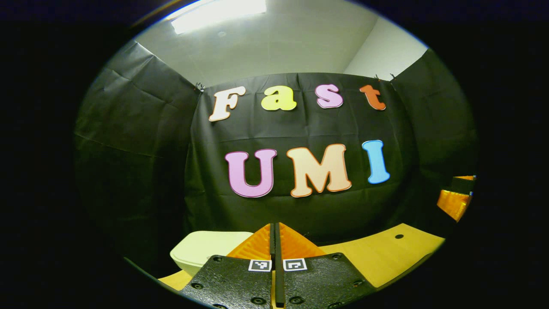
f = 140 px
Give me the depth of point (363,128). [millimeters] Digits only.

676

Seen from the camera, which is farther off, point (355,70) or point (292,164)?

point (355,70)

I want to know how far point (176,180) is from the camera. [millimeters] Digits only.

698

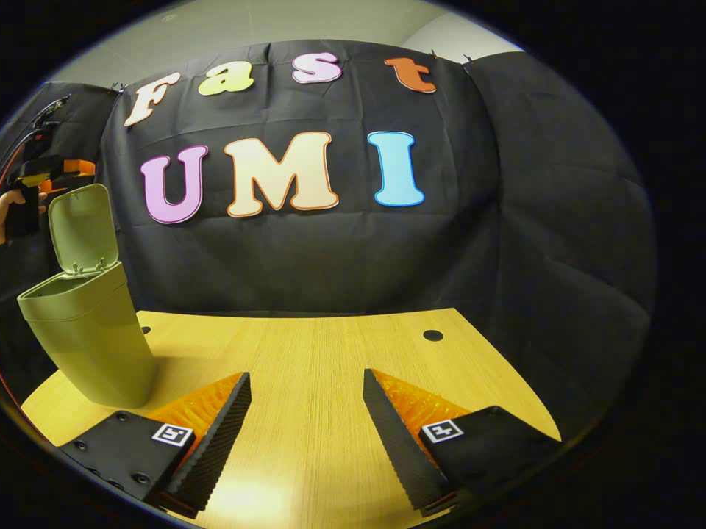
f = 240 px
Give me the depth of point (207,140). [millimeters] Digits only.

609

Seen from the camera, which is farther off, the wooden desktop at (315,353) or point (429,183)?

point (429,183)

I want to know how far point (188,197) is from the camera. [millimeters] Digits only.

629

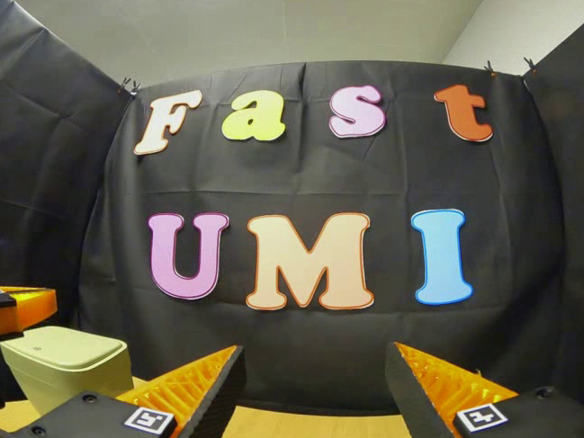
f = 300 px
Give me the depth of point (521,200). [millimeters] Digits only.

681

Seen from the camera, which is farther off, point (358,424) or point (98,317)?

point (98,317)

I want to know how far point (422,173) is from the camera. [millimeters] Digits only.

779

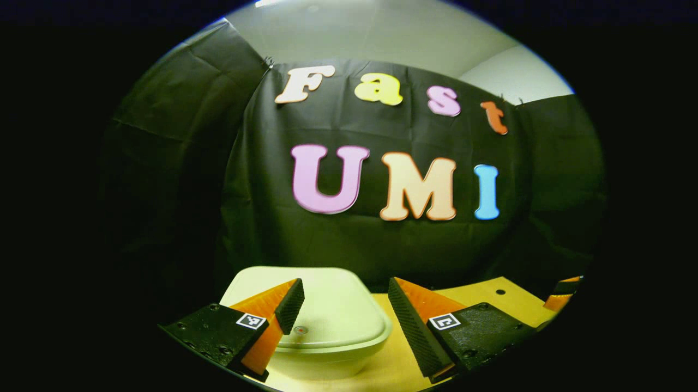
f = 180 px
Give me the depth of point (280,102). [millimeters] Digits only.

670

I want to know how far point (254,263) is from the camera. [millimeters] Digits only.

720

